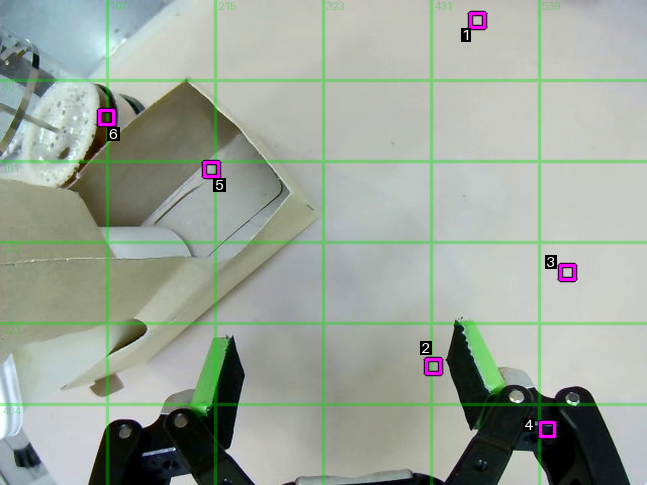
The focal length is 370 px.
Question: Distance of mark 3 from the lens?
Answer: about 21.4 centimetres

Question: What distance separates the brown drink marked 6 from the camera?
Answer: about 18.0 centimetres

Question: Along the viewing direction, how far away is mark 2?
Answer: about 22.5 centimetres

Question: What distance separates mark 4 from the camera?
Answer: about 7.8 centimetres

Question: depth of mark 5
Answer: about 25.2 centimetres

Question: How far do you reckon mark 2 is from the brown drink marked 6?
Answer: about 25.6 centimetres

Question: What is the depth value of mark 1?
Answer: about 23.1 centimetres

